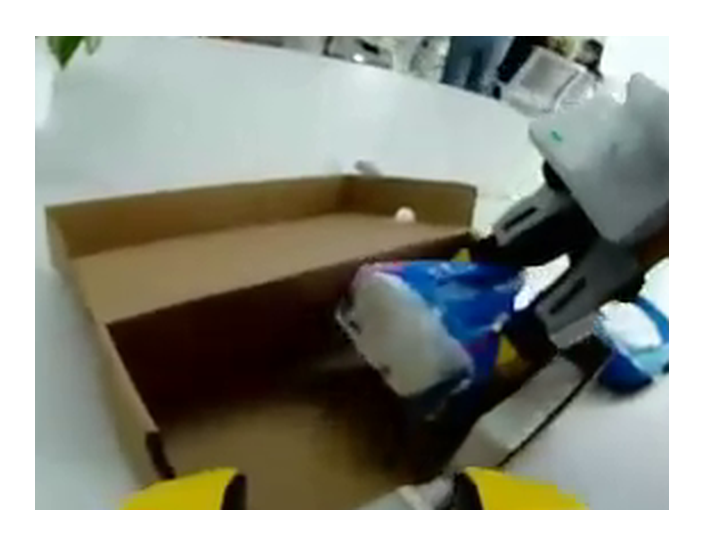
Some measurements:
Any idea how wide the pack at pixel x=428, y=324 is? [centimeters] Somewhere near 9 centimeters.
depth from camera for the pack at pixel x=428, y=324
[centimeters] 25 centimeters.
